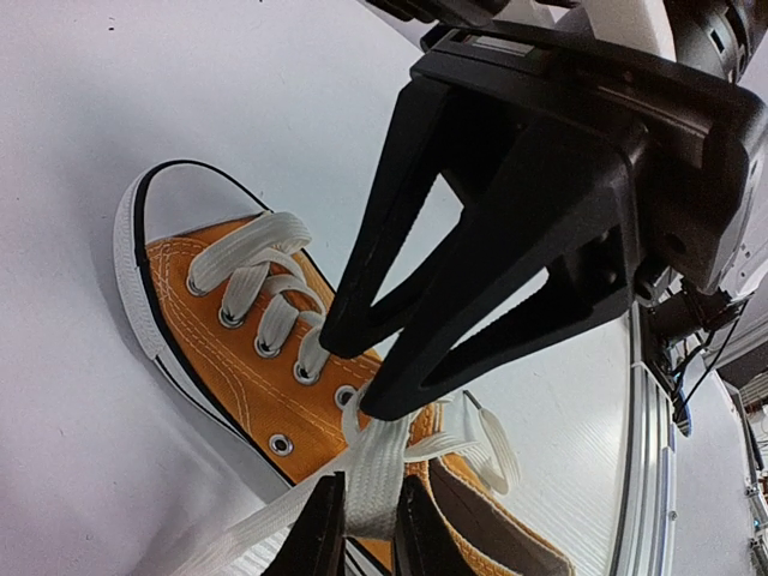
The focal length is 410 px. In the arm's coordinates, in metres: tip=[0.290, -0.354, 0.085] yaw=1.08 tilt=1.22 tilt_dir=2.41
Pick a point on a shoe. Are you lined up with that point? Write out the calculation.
Shoe: pixel (225, 294)
Where the gripper would land if lowered straight down: (270, 514)
Offset right in the picture ≈ -0.043 m
Offset up in the picture ≈ 0.065 m
Picture right, in the arm's axes = (cos(yaw), sin(yaw)) = (cos(1.08), sin(1.08)) = (0.471, 0.882)
Picture up, in the arm's axes = (-sin(yaw), cos(yaw)) = (-0.882, 0.471)
Move = offset right × picture right + offset up × picture up = -0.043 × (0.471, 0.882) + 0.065 × (-0.882, 0.471) = (-0.078, -0.007) m
New position = tip + move = (0.290, -0.354) + (-0.078, -0.007) = (0.212, -0.361) m
Distance to move = √((-0.078)² + (-0.007)²) = 0.078 m
Lined up (within 0.02 m)? 0.078 ≥ 0.02, so no
